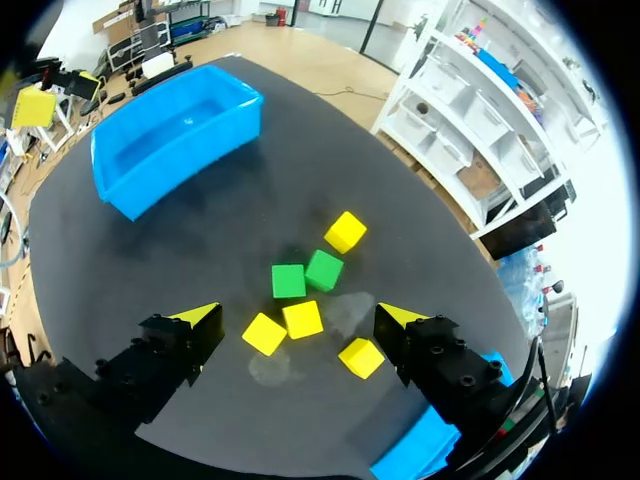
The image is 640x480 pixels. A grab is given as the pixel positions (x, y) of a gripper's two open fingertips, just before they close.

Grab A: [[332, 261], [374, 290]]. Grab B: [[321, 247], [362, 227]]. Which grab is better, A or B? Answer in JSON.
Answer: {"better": "B", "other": "misses"}

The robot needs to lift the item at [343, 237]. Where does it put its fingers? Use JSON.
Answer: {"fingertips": [[326, 220], [359, 251]]}

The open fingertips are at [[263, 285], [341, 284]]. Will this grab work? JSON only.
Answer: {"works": true}

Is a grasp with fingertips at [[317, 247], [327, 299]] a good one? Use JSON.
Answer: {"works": true}

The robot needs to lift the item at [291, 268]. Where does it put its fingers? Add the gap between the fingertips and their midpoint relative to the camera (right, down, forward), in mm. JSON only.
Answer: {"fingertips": [[265, 283], [342, 272]], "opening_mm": 83, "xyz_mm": [-2, 46, 216]}

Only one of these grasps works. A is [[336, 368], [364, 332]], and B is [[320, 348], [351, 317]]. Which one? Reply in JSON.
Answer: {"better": "A", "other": "misses"}

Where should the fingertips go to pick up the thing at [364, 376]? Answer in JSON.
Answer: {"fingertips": [[338, 373], [374, 339]]}

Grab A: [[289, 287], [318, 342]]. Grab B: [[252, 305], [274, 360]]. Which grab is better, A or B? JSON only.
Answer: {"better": "B", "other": "blocked"}

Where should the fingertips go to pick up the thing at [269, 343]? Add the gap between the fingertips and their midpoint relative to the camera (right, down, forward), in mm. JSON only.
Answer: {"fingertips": [[247, 350], [319, 304]], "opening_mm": 88, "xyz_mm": [-23, 93, 193]}

